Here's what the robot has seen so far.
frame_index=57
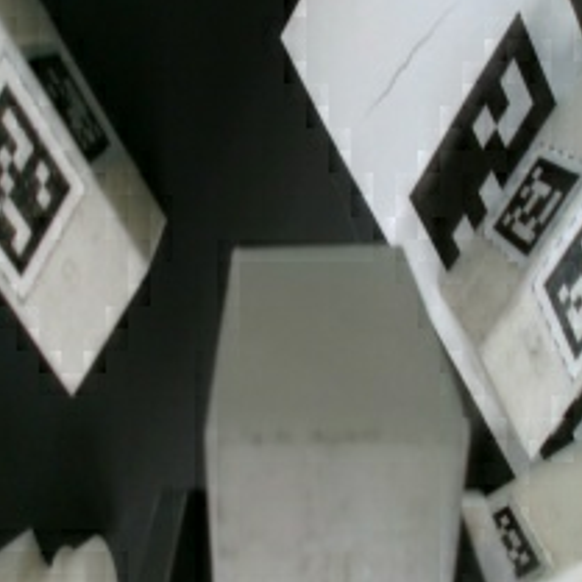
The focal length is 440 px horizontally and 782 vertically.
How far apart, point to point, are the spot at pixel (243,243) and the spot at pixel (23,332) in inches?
3.0

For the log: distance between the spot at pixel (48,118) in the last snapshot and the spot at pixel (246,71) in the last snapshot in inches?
2.3

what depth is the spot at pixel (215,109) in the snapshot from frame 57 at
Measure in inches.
5.6

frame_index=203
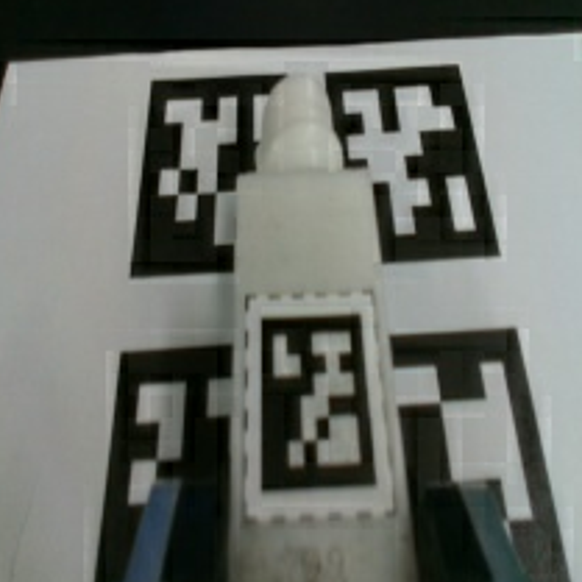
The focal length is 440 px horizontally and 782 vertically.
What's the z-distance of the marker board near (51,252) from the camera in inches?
5.2

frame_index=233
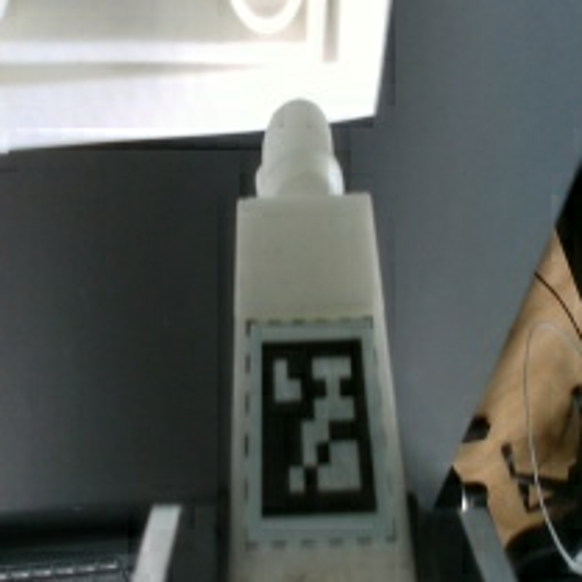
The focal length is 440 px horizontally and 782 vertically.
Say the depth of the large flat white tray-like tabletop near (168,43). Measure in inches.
7.3

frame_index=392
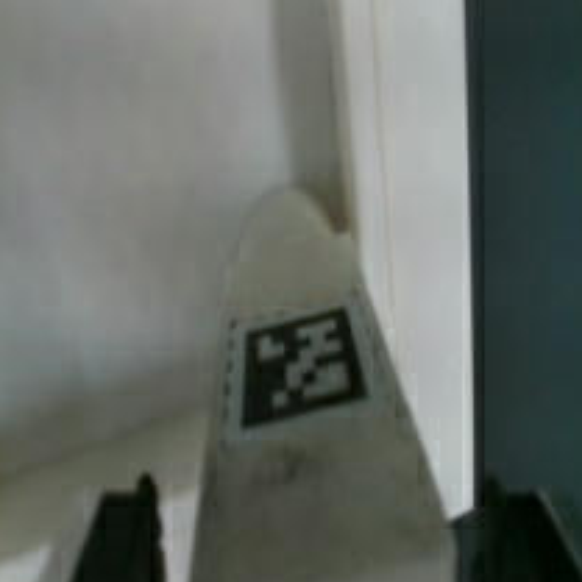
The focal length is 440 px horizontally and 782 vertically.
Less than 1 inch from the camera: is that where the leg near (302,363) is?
No

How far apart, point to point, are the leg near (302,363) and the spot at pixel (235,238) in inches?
2.4

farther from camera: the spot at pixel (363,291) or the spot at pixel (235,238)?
spot at pixel (235,238)

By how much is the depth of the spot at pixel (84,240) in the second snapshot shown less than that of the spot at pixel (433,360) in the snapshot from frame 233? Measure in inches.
9.9

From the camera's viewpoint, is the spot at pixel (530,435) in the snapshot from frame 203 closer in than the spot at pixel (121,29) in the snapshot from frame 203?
Yes

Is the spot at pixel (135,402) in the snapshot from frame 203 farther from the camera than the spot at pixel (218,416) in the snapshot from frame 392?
Yes

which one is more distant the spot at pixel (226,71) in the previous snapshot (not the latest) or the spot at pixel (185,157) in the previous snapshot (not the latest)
spot at pixel (185,157) in the previous snapshot (not the latest)

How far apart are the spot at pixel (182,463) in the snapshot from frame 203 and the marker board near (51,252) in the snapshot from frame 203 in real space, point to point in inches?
2.3

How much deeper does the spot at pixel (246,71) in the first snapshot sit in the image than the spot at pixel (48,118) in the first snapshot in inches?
1.3

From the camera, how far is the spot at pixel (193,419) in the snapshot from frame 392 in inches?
5.7

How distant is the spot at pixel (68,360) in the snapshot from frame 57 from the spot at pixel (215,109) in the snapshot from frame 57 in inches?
2.4

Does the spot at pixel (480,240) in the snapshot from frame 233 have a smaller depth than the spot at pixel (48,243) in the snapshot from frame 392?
No

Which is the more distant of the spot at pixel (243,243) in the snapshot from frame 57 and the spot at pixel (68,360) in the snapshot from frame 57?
spot at pixel (243,243) in the snapshot from frame 57

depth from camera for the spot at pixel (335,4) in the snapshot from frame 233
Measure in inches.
7.2

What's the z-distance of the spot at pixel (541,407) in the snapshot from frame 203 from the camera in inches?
4.6

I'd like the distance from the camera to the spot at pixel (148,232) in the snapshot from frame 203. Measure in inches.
5.3

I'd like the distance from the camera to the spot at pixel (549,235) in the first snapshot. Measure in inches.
5.1

